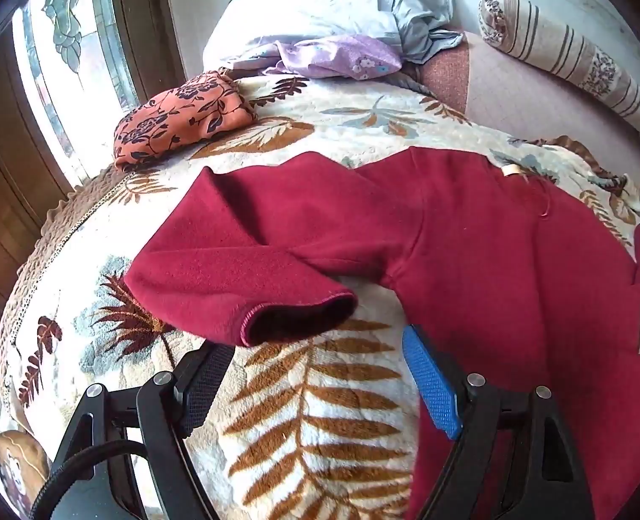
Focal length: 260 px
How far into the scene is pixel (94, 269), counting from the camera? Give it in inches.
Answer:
7.6 in
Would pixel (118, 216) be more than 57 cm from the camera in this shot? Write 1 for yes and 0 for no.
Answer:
0
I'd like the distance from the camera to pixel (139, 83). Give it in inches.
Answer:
22.0 in
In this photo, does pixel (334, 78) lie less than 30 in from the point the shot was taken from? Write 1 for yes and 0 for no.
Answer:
1
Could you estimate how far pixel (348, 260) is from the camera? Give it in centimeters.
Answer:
17.7 cm
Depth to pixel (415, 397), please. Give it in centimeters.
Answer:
13.6 cm
